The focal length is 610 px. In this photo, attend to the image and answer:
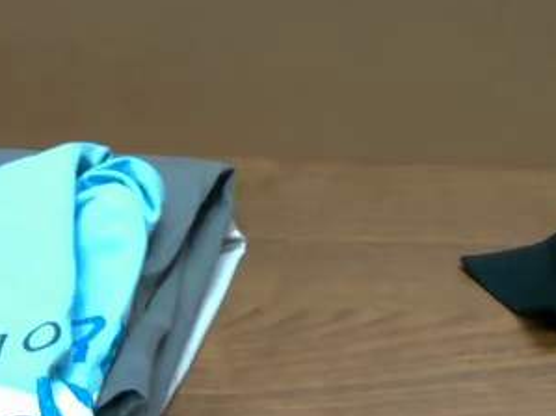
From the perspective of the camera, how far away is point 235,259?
0.444 meters

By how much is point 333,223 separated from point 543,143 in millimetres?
248

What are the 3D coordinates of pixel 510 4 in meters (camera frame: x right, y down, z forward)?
(0.205, -0.180, 0.523)

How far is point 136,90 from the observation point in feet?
1.953

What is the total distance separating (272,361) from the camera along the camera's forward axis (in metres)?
0.354

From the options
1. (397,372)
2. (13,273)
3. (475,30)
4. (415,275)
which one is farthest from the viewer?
(475,30)

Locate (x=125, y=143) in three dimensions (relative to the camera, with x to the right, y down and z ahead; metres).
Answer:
(-0.150, -0.063, 0.625)

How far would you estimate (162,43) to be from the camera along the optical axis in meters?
0.570

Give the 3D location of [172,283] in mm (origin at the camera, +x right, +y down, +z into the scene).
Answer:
(-58, 42, 344)

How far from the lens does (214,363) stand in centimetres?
35.4

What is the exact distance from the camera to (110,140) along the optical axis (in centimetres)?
62.4

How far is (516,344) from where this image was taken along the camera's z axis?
360 millimetres

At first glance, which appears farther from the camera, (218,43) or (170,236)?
(218,43)

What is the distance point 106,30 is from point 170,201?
0.271 metres

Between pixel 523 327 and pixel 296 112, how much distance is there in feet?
1.014

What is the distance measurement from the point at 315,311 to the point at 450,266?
11.5cm

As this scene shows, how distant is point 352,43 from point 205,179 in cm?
23.4

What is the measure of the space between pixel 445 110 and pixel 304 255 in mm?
228

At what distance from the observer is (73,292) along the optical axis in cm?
26.3

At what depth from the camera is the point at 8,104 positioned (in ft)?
2.019

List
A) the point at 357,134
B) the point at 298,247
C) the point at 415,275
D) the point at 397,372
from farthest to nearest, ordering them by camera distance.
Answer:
1. the point at 357,134
2. the point at 298,247
3. the point at 415,275
4. the point at 397,372

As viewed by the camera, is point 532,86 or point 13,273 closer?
point 13,273

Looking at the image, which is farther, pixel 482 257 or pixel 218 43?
pixel 218 43
